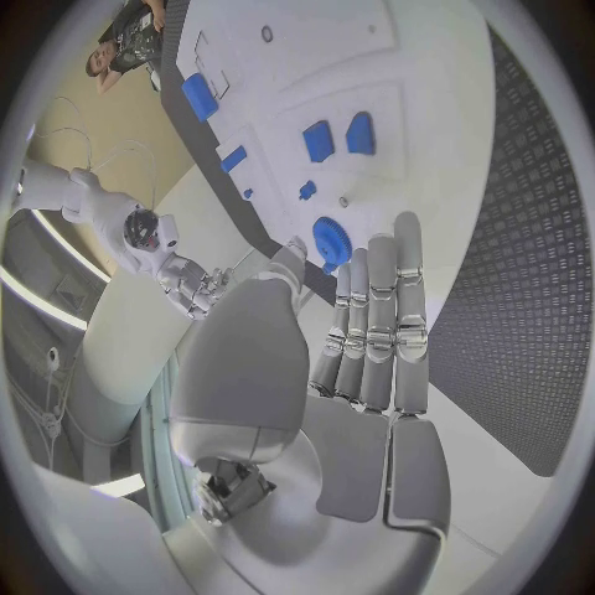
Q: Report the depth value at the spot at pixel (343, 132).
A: Approx. 9.5 cm.
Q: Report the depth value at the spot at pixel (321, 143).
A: Approx. 10.3 cm.
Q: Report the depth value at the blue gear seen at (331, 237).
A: Approx. 18.9 cm.
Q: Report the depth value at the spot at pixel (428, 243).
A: Approx. 11.2 cm.
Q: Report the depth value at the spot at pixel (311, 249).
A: Approx. 27.6 cm.
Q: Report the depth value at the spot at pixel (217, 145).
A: Approx. 28.9 cm.
